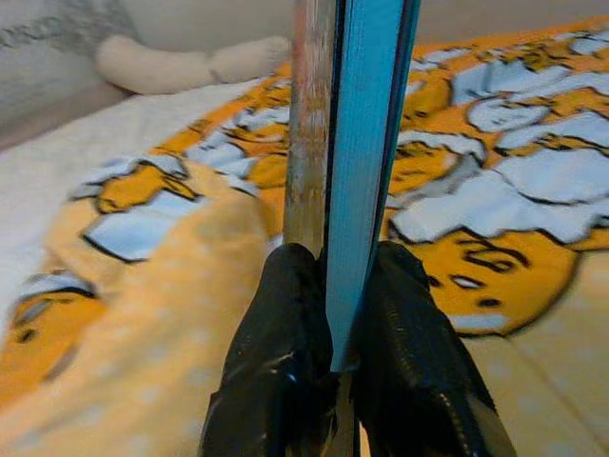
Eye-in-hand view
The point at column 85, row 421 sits 186 millimetres from the camera.
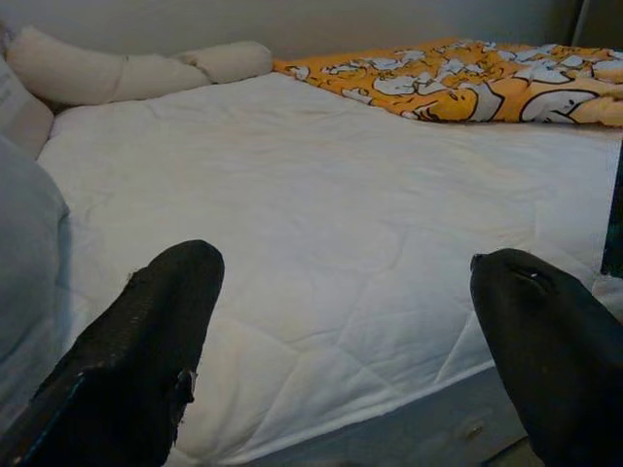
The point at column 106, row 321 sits 66 millimetres from the camera.
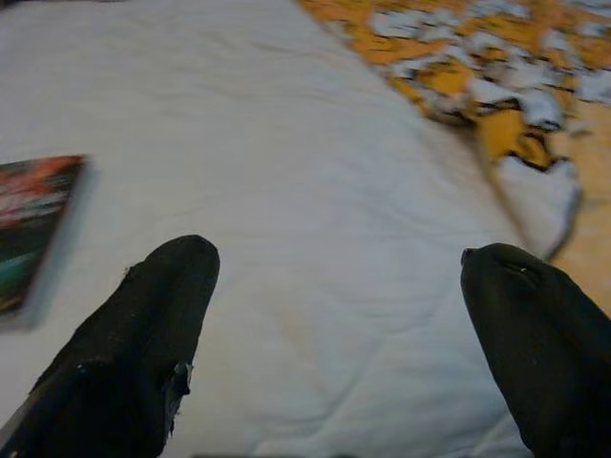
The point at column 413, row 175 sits 425 millimetres from the camera.
